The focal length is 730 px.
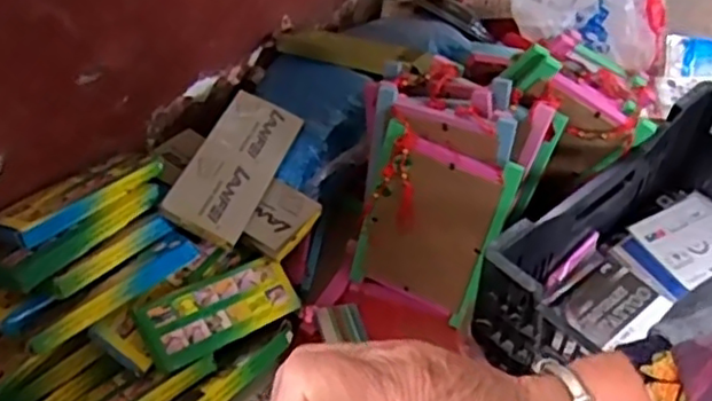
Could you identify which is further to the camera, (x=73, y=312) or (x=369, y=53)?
(x=369, y=53)

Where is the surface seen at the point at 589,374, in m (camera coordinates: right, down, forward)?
(0.091, 0.068, 0.285)

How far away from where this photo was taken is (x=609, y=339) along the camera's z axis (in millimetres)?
814

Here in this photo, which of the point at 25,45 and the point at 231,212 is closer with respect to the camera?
the point at 25,45

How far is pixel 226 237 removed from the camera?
79.3 centimetres

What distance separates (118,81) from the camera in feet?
2.65

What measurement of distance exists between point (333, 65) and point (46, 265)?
0.47 metres

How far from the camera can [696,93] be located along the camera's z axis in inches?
34.97

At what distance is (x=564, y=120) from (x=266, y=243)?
366 mm

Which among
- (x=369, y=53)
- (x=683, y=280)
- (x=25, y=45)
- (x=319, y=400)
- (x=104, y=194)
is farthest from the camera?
(x=369, y=53)

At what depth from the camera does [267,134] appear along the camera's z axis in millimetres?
885

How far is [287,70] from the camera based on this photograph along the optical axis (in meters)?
1.02

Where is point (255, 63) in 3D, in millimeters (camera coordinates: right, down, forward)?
(-141, -192, 1026)

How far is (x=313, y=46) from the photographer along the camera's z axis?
1.01 m

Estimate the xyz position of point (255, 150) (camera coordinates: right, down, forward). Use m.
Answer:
(-0.120, -0.059, 0.869)

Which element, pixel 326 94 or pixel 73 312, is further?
pixel 326 94

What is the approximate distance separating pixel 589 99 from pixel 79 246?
1.879 feet

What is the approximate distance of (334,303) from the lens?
3.036ft

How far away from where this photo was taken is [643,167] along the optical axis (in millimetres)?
897

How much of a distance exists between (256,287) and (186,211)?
11.3 cm

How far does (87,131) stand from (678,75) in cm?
92.6

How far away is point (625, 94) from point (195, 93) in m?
0.53

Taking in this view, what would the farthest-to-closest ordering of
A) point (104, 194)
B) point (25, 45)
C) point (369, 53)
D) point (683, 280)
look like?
1. point (369, 53)
2. point (683, 280)
3. point (104, 194)
4. point (25, 45)
